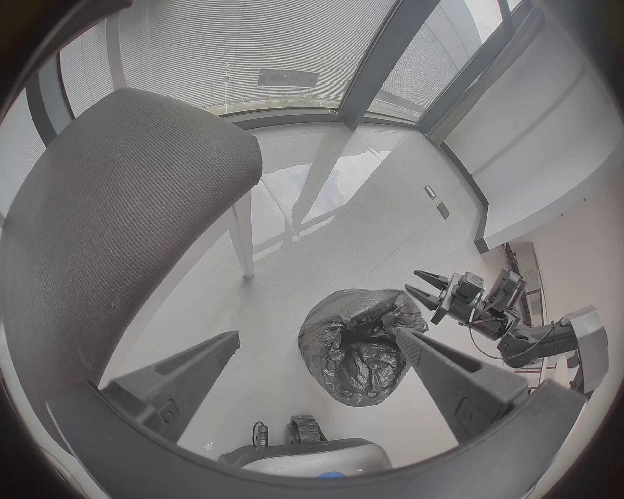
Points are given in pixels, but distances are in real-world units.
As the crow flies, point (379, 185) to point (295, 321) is 81.3 cm.
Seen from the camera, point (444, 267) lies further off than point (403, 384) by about 30.6 cm.
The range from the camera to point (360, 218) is 72.9 cm.
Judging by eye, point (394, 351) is 33.3 cm from the camera.
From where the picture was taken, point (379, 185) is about 86.6 cm away.
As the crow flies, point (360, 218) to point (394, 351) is 54.8 cm.
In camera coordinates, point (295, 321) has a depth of 49.9 cm.
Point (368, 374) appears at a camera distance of 31.5 cm.
